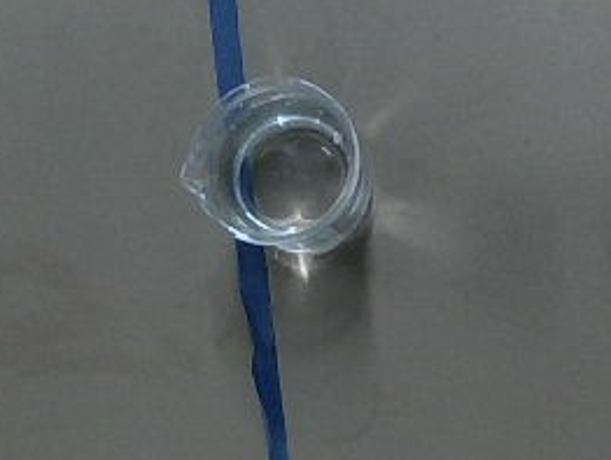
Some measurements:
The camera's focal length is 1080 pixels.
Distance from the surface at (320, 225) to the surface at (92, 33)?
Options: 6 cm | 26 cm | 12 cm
12 cm
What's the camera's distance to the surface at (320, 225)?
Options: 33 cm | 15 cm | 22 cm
33 cm
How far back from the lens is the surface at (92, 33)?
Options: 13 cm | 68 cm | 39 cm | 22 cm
39 cm
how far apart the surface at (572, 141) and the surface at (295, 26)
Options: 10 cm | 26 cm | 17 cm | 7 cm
10 cm
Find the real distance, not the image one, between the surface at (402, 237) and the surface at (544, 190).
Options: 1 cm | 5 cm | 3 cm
5 cm
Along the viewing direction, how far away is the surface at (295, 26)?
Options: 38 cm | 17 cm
38 cm
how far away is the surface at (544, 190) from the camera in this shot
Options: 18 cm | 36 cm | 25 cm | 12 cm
36 cm
